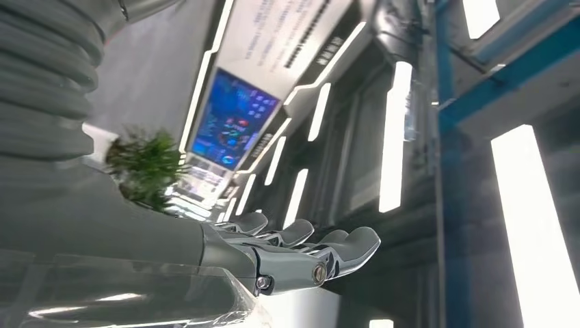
- Could you estimate how far the surface at (407,72) is from the camera? Answer in centimeters. Spell it out.
- Two hundred forty-four centimetres
- Less than 200 centimetres between the lens and the surface at (321,40)?
- Nope
- What is the Euclidean distance between the surface at (293,85) and the surface at (293,14)? Answer in centimeters. Spell it out.
- One hundred fifty-nine centimetres
- Which is farther out, the surface at (293,85) or the surface at (293,14)?
- The surface at (293,85)
- Based on this photo, what's the distance between the surface at (407,72) and the surface at (321,40)? Answer in centimeters. Spell it out.
- Three hundred forty-two centimetres
- How far from the surface at (345,17) is the surface at (338,19)? Answer in centimeters. Spell it out.
- Twelve centimetres
- distance camera the surface at (358,46)
Answer in centimeters. Spell it out.
- Five hundred thirty-eight centimetres
- In this picture, how far from the camera is the surface at (345,17)? Answer in centimeters. Spell it out.
- Four hundred ninety-nine centimetres
